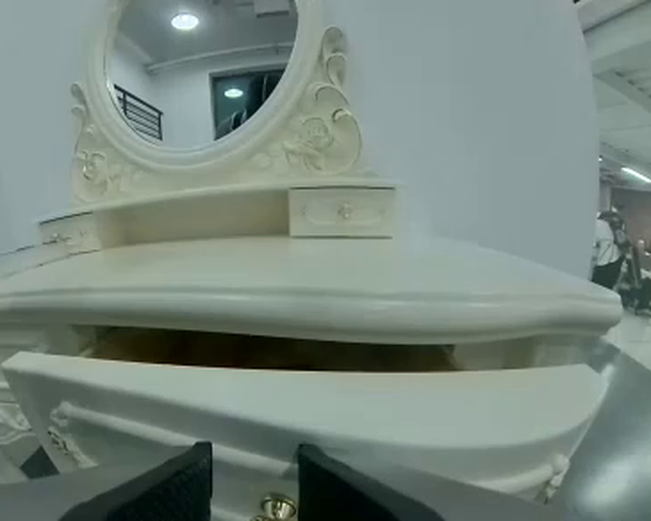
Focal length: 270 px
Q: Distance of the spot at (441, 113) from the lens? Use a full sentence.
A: The spot at (441, 113) has a depth from the camera of 22.2 in.
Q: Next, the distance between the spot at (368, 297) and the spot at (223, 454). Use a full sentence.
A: The actual distance between the spot at (368, 297) and the spot at (223, 454) is close to 4.0 in.
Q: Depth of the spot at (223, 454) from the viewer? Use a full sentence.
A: The range from the camera to the spot at (223, 454) is 3.4 in.
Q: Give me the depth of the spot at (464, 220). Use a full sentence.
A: From the viewpoint of this photo, the spot at (464, 220) is 23.7 in away.
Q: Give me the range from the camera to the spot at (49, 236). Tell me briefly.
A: The spot at (49, 236) sits 15.0 in from the camera.
